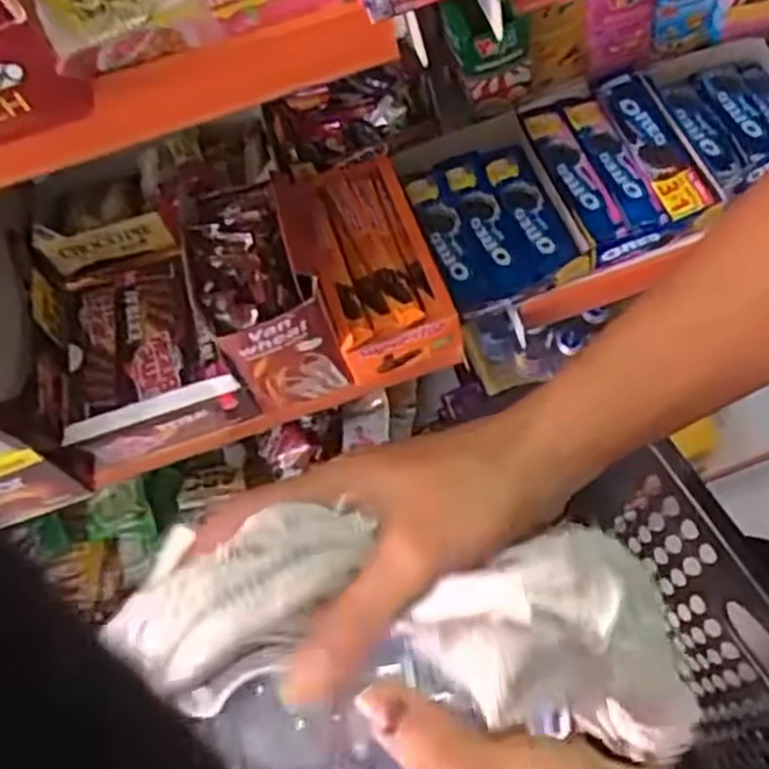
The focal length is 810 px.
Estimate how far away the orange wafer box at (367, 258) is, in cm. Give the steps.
Endpoints: (323, 171), (414, 376)
Real size ≈ 21.5 cm
Size in pixels = √((414 - 323)² + (376 - 171)²) = 224 px
Distance = focal length · real size / size in pixels = 810 · 21.5 / 224 = 77.7 cm
